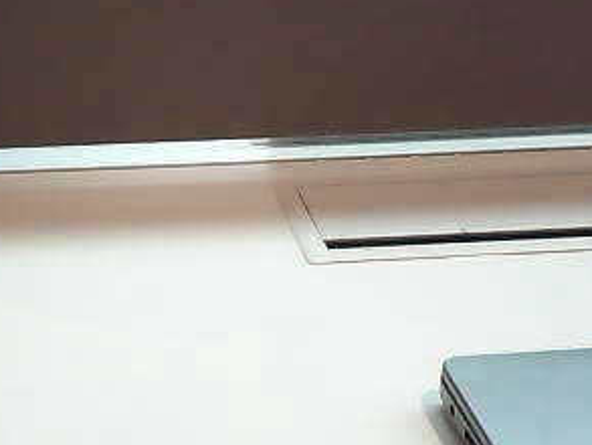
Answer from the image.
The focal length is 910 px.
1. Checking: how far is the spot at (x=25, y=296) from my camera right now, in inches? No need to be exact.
~19 in
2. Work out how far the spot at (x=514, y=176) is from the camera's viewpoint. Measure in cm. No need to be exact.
~65 cm
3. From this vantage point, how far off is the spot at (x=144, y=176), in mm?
~628 mm
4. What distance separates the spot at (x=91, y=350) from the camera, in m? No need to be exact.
~0.43 m
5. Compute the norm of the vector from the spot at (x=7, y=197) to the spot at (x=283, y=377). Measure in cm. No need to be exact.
~27 cm
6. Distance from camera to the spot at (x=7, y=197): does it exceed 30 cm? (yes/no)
yes
